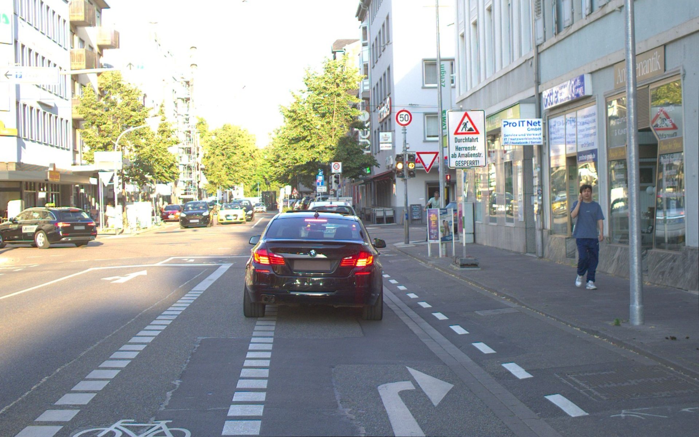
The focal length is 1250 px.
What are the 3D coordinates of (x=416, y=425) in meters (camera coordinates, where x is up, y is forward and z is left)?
(-1.51, 8.98, -0.50)

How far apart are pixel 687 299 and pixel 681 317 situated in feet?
7.40

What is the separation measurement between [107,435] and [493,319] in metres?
9.13

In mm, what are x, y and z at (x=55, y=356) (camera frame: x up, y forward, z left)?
(-1468, 12965, 3026)

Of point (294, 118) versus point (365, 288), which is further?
point (294, 118)

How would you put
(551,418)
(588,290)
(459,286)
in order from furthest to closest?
1. (459,286)
2. (588,290)
3. (551,418)

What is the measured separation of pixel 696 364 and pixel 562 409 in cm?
210

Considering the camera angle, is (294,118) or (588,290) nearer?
(588,290)

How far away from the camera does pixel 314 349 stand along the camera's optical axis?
13.7m

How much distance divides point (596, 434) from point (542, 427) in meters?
0.58

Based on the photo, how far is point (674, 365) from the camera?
11239mm

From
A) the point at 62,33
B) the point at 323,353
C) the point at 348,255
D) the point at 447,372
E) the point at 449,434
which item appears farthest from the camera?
the point at 62,33

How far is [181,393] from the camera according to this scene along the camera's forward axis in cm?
1047

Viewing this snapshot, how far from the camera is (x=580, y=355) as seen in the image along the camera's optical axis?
40.7ft

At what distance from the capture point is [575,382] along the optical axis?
10.8 meters

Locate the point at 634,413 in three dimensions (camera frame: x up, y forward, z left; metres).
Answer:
(-1.44, 9.06, -2.08)

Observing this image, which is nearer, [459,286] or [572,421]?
[572,421]

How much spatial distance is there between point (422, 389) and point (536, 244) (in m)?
21.4

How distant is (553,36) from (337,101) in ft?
154

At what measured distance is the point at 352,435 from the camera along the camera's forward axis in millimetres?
8467

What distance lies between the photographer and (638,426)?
27.8 feet

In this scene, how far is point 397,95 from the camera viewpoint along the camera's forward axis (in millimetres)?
77223

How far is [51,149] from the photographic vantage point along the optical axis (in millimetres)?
68071
